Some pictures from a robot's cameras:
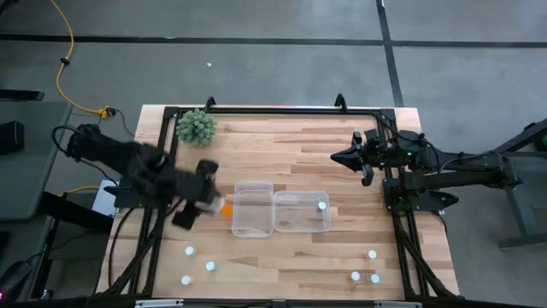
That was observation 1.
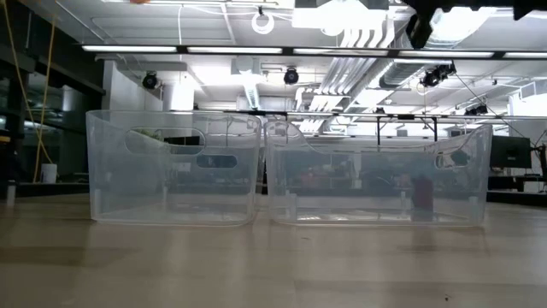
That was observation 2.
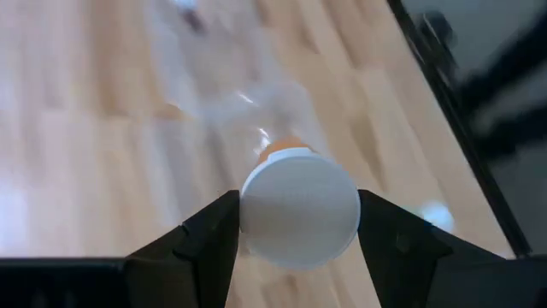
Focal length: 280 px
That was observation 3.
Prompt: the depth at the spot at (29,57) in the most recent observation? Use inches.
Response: Roughly 17.6 in.

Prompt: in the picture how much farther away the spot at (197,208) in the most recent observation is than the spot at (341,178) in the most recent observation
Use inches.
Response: About 11.2 in further away.

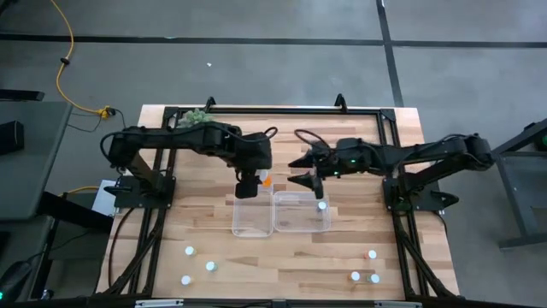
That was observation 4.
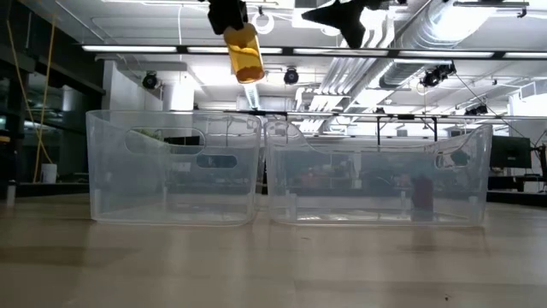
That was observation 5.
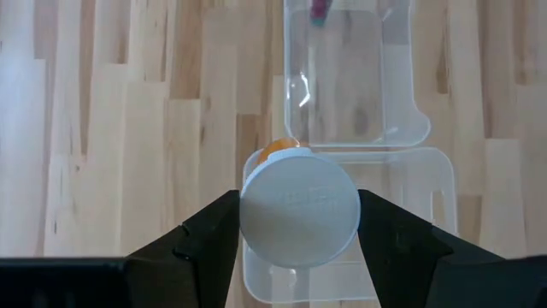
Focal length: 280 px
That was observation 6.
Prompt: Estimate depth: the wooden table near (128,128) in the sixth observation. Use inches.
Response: About 13.1 in.

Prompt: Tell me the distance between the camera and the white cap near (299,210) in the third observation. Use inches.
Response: Roughly 3.8 in from the viewpoint.

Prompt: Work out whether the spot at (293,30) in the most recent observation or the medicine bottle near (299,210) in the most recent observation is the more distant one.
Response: That would be the spot at (293,30) in the most recent observation.

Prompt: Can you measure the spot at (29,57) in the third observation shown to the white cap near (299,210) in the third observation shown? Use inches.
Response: It's about 22.4 in.

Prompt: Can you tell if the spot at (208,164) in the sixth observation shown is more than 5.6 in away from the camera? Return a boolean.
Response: true

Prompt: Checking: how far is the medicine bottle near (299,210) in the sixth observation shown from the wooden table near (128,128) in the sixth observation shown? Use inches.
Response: Roughly 11.9 in.

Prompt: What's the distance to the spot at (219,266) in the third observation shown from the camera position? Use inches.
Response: Maybe 3.1 in.

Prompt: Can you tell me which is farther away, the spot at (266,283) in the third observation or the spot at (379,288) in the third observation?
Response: The spot at (266,283) in the third observation is further.

